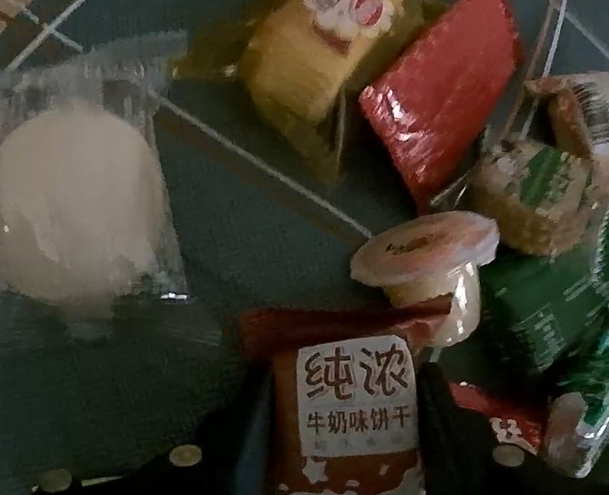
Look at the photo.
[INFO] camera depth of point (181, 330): 13.5 centimetres
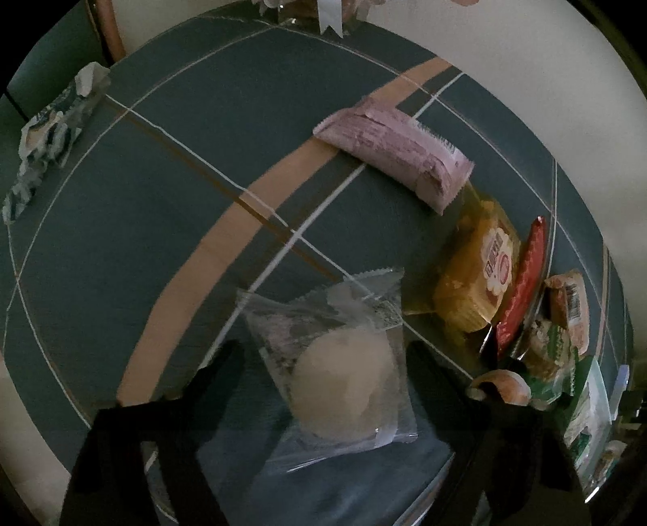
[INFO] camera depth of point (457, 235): 16.3 centimetres
